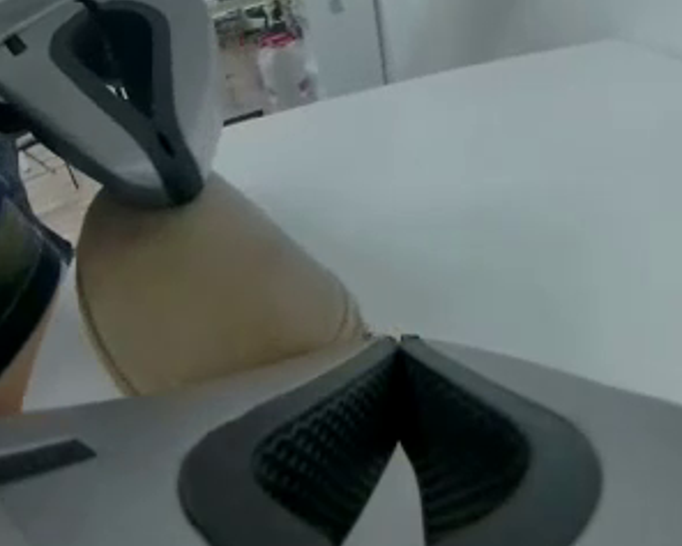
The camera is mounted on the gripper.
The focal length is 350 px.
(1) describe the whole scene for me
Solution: The view looks across a mostly bare white table, with a gripper's dark ridged fingers at the bottom of the frame. A second, similar gripper reaches in from the top left, touching or holding a tan item with a stitched-looking edge. Behind the table there's a pale wall and some blurry clutter on the floor.
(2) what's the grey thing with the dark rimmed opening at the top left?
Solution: It looks like another gripper, with its fingertips at the tan item.
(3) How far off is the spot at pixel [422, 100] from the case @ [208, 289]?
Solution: 276mm
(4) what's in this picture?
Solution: Two grey grippers with dark fingers at a white table, with a tan, seamed item between them.
